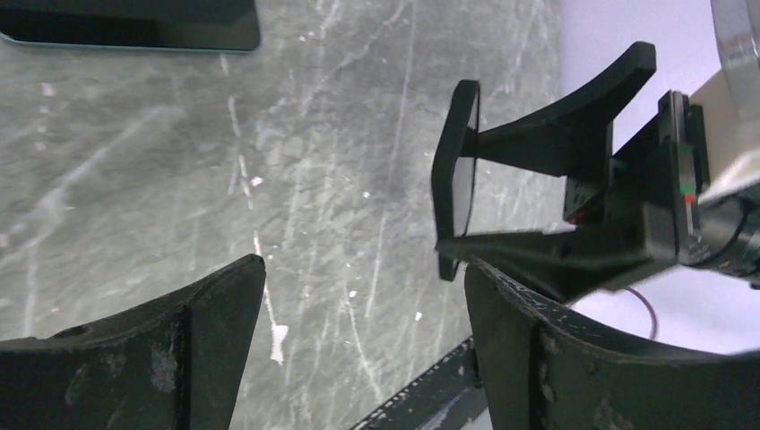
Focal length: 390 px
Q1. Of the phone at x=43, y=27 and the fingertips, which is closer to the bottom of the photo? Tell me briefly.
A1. The fingertips are nearer the bottom of the photo than the phone at x=43, y=27.

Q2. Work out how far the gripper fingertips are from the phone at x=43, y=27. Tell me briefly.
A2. It's 8.2 in.

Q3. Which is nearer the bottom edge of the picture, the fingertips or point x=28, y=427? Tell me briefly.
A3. Point x=28, y=427 is closer to the bottom edge than the fingertips.

